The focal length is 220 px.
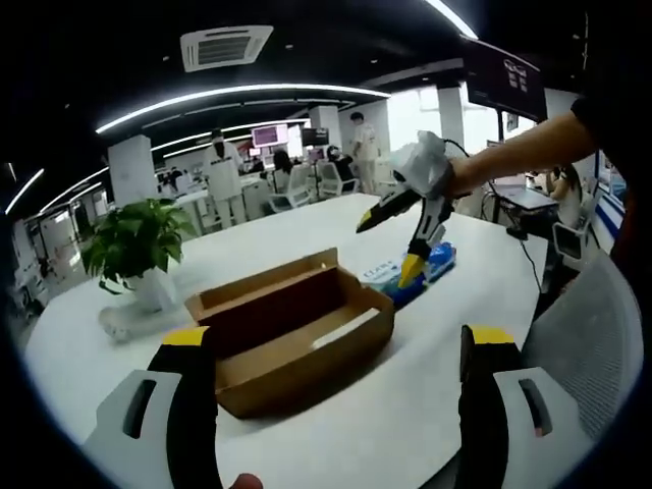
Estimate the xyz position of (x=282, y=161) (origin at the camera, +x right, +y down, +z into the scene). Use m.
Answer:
(-0.693, -0.989, 2.682)

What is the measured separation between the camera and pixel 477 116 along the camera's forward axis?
11.672 ft

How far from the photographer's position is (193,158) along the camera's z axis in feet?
17.66

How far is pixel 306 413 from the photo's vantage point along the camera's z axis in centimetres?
22.5

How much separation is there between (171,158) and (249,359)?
7263 millimetres

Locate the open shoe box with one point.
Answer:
(290,331)

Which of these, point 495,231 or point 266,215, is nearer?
point 495,231

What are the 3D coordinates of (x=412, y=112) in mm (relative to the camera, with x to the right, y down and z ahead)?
(2038, -3280, 4795)

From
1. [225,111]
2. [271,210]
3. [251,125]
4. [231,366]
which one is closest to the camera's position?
[231,366]

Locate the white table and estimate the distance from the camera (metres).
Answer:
[428,408], 0.206 metres

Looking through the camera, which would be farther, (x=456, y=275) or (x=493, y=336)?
(x=456, y=275)

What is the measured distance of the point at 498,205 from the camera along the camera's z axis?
38.56 inches

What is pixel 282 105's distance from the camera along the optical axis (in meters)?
5.51

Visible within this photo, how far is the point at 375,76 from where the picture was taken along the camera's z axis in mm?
4197

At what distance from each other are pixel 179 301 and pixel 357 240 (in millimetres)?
601

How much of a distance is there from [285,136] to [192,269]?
10.648 feet

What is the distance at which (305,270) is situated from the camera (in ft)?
1.81

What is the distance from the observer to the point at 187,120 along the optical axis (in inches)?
161.27

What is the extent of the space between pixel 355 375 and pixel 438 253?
356 millimetres
